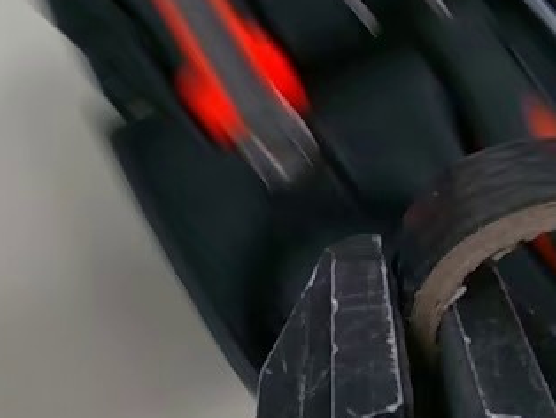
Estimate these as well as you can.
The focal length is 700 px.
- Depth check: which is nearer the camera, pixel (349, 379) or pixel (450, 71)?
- Pixel (349, 379).
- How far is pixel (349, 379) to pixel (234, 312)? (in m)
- 0.128 meters.
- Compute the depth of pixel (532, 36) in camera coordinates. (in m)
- 0.199 meters.
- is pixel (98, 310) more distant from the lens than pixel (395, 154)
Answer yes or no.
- Yes.
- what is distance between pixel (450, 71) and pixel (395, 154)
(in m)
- 0.031 meters.
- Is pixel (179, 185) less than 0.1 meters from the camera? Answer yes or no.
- No.
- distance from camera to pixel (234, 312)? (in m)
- 0.191 meters.
